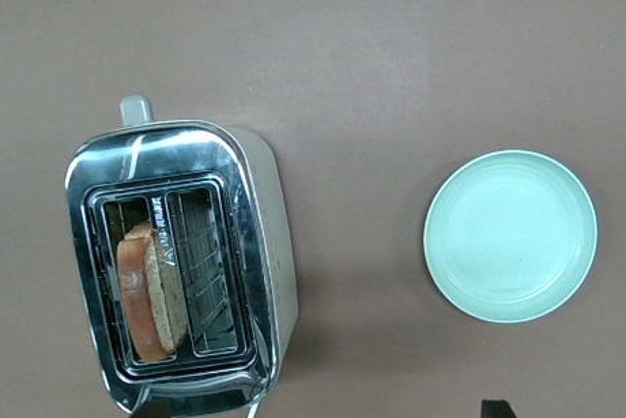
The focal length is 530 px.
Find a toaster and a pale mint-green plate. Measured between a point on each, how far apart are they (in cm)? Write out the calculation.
Toaster: at (261, 222), depth ≈ 43.6 cm
Pale mint-green plate: at (508, 236), depth ≈ 61.0 cm
Offset in the image plane ≈ 25.3 cm
Depth offset = 61.0 − 43.6 = 17.4 cm
Straight-line distance = √(offset in the image plane² + depth offset²) = √(25.3² + 17.4²) = 30.7 cm
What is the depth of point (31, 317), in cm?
61.6
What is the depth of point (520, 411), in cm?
64.2
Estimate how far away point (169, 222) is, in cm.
42.5
